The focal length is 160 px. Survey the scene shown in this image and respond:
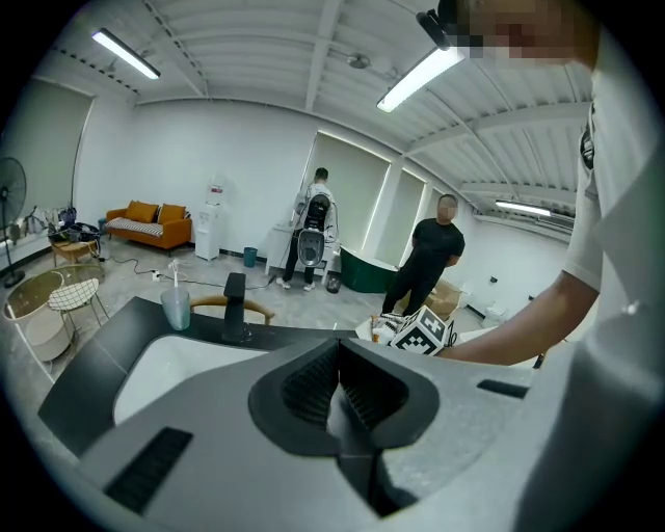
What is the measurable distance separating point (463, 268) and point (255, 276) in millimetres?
5386

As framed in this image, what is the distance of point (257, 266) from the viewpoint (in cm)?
243.4

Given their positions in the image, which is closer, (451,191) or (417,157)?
(417,157)

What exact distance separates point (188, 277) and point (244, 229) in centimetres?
121.1

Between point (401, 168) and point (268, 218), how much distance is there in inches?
106.97

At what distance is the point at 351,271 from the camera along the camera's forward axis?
2.536 m

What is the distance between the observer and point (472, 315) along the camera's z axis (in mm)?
3089

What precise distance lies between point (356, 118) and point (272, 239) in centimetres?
237.2

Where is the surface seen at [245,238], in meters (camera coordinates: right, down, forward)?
(-1.525, -0.448, 2.474)

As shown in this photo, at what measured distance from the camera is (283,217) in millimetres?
2548

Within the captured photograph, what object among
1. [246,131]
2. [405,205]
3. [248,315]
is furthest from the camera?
[405,205]

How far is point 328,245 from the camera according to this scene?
7.769 feet

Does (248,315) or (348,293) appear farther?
(348,293)

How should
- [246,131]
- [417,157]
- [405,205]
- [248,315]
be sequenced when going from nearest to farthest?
1. [248,315]
2. [246,131]
3. [417,157]
4. [405,205]

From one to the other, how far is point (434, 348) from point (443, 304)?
245.5 cm

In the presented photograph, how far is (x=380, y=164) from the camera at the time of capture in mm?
2677

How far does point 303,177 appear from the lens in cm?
244.0

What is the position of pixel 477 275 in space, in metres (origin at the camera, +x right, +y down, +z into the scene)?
(3.943, 0.316, 3.440)

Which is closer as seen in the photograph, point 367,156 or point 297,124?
point 297,124

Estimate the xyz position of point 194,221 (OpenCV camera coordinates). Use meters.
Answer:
(-2.401, -0.735, 2.127)

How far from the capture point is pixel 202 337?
1.056ft

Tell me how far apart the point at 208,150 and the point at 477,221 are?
6470 millimetres

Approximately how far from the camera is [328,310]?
1.923 m
